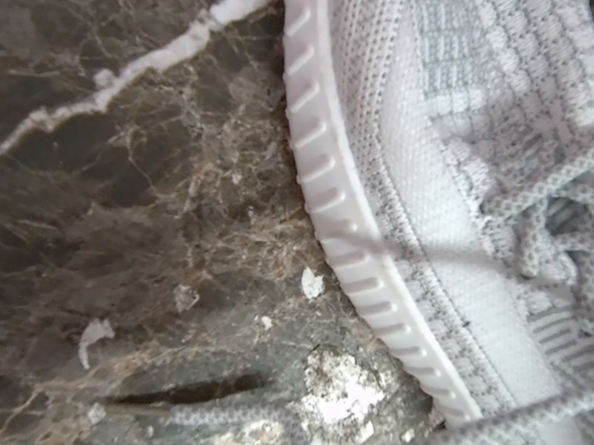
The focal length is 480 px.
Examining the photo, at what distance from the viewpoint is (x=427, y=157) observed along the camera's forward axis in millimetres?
113

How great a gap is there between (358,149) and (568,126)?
0.189 feet

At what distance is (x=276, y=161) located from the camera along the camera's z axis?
139mm

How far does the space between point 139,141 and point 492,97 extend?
0.090m

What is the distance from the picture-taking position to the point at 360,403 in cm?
15.4

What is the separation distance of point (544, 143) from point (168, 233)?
10.2 cm

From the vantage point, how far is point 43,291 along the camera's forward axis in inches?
4.93

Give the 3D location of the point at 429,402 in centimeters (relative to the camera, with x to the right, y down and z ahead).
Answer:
(4.7, 6.0, 16.2)

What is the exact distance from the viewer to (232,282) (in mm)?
138

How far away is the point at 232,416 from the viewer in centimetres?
14.2

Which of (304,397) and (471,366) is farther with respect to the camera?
(304,397)

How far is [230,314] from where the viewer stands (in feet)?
0.456

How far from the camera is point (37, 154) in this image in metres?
0.122

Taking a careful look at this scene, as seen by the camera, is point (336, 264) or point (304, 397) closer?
point (336, 264)

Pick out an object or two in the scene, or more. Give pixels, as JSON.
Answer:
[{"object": "grey-white braided lace strand", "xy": [528, 423]}]

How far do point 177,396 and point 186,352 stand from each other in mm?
12

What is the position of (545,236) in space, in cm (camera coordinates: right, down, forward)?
(6.5, 0.4, 11.9)
